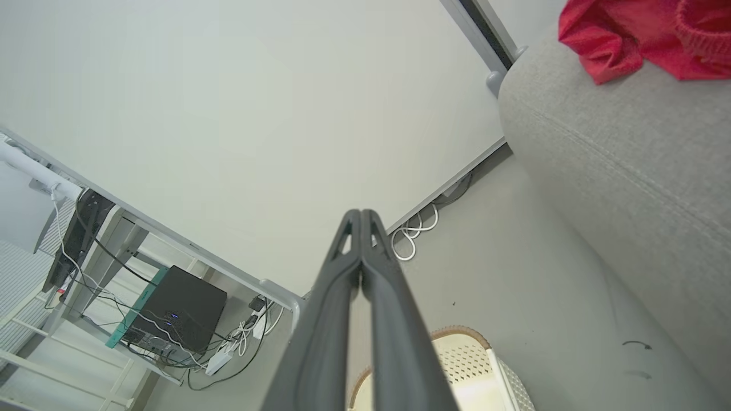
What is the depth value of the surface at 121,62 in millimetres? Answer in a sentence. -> The camera sees the surface at 121,62 at a depth of 611 millimetres.
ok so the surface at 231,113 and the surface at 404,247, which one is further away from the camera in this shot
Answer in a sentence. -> Depth comparison of the surface at 231,113 and the surface at 404,247: the farther is the surface at 404,247.
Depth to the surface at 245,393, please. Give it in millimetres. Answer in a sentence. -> The depth of the surface at 245,393 is 1098 millimetres.
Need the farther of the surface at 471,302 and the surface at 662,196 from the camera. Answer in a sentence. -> As for the surface at 471,302 and the surface at 662,196, the farther away is the surface at 471,302.
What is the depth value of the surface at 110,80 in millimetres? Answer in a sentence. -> From the viewpoint of this photo, the surface at 110,80 is 630 millimetres away.
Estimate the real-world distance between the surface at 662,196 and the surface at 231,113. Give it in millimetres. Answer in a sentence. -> The distance from the surface at 662,196 to the surface at 231,113 is 768 millimetres.
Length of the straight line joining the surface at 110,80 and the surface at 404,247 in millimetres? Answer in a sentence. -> Taking depth into account, the surface at 110,80 and the surface at 404,247 are 896 millimetres apart.
